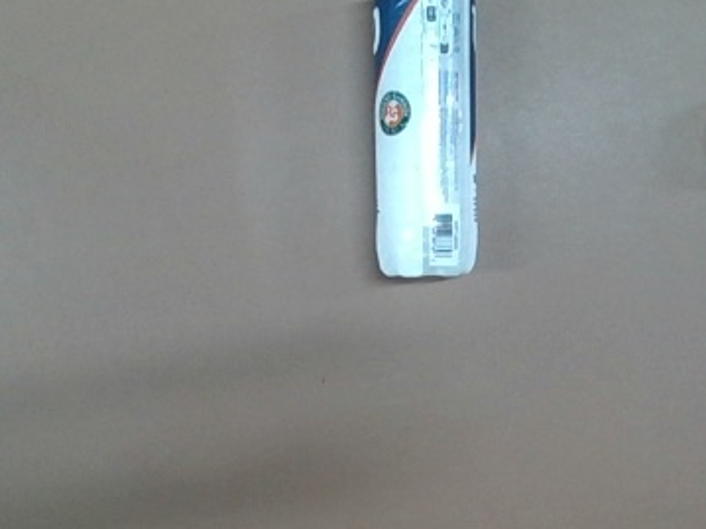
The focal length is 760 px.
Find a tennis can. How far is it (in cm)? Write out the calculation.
Position in the image: (425, 120)
Opposite edges: (374, 120), (476, 120)
Span in the image = 476 - 374 = 102 px
True span ≈ 7.2 cm
Depth = focal length * true span / span in the image = 760 * 7.2 / 102 = 53.6 cm
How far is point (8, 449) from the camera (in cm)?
64.3
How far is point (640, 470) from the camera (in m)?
0.65
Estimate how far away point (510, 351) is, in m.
0.63
